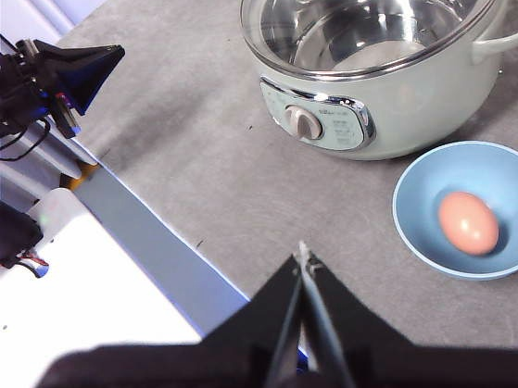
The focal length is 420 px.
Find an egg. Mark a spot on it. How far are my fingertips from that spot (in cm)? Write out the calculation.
Where the fingertips would meet: pixel (303, 263), depth ≈ 13.4 cm
Egg: pixel (468, 221), depth ≈ 34.3 cm
Forward = object depth - fingertip depth = 34.3 - 13.4 = 20.9 cm
Right of the fingertips ≈ 13.4 cm
Down from the fingertips ≈ 0.6 cm
Straight-line distance = √(forward² + right² + down²) = √(20.9² + 13.4² + 0.6²) = 24.8 cm
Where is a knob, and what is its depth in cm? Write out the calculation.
Location: (303, 123)
Edges: (289, 122), (320, 122)
Apparent size = 320 - 289 = 31 px
Actual size ≈ 2.9 cm
Depth = focal length · actual size / apparent size = 420 · 2.9 / 31 = 39.3 cm
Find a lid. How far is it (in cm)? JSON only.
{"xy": [313, 22], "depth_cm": 45.4}
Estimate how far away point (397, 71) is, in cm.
32.1
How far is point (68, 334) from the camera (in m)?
0.45
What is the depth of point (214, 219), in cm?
46.1
